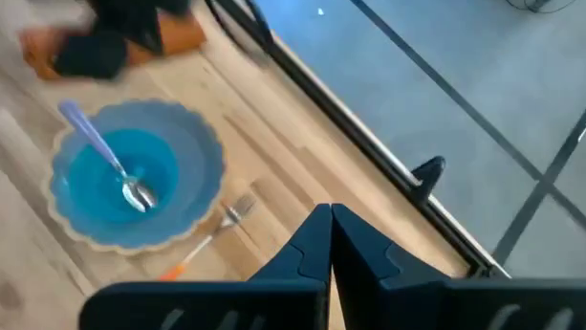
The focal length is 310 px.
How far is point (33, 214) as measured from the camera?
1.325ft

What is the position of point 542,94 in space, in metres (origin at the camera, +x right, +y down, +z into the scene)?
(1.875, -0.532, 2.244)

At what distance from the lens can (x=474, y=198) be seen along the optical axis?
1.765 meters

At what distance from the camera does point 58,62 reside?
0.288 metres

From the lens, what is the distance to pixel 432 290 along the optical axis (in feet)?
0.126

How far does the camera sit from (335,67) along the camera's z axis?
1873 millimetres

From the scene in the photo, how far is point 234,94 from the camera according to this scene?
0.533 m

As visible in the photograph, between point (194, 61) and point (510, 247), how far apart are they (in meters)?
1.925

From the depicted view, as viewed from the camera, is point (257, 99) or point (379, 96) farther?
point (379, 96)

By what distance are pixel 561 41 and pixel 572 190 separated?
4.632 feet

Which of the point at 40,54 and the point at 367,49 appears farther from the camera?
the point at 367,49

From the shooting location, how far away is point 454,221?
528 mm

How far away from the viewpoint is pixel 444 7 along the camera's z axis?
2.333 m

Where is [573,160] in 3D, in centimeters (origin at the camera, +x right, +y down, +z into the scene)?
(195.2, -3.3, 207.5)

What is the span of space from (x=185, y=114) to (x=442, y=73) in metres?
2.055

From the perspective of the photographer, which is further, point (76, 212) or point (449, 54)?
point (449, 54)

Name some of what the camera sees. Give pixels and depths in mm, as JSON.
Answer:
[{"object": "spoon", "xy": [138, 194], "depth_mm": 439}]

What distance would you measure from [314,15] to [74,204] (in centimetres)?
192.0
